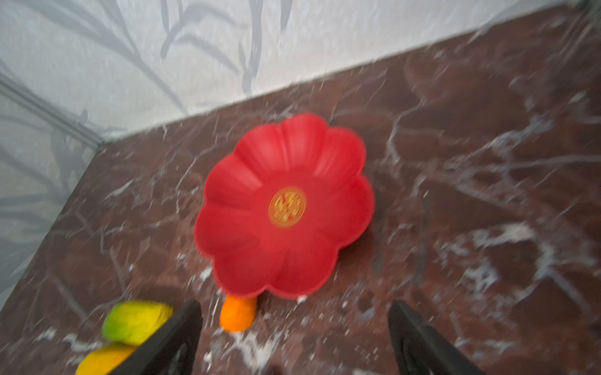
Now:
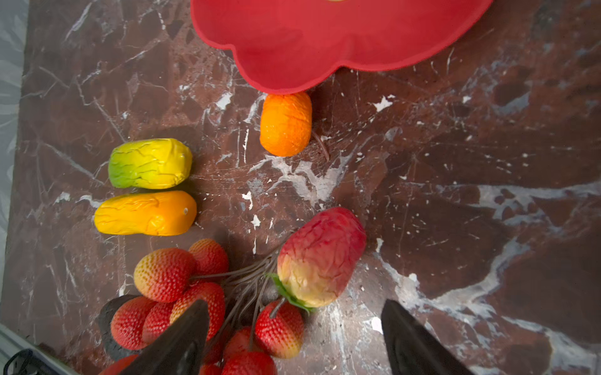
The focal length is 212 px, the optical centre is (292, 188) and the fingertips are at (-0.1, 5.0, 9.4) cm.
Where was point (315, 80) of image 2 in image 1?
[254, 292]
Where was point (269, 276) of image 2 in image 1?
out of view
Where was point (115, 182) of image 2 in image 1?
[106, 335]
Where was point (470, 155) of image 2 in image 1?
[348, 345]
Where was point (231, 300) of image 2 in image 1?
out of view
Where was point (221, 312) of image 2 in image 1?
out of view
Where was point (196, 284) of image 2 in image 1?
out of view
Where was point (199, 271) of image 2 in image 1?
out of view
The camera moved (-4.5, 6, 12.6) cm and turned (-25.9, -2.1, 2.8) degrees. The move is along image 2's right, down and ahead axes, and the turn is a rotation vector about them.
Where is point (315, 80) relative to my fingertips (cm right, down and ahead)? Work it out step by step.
In image 1: (254, 292)
Lens distortion: small, but non-square pixels can throw off triangulation
Depth: about 13.1 cm
Right of the camera: about 1.4 cm
Down from the camera: about -6.3 cm
Offset = (right, down, depth) - fingertips = (1.4, -6.3, 13.1) - (-0.1, 5.0, 9.4) = (1.5, -11.3, 3.7) cm
Between the fingers? no
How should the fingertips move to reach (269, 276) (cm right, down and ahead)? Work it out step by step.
In image 1: out of view, so can't triangulate
Depth: about 17.6 cm
Right of the camera: about -1.9 cm
Down from the camera: about 6.8 cm
Offset = (right, down, depth) - fingertips = (-1.9, 6.8, 17.6) - (-0.1, 5.0, 9.4) = (-1.8, 1.8, 8.2) cm
Between the fingers? no
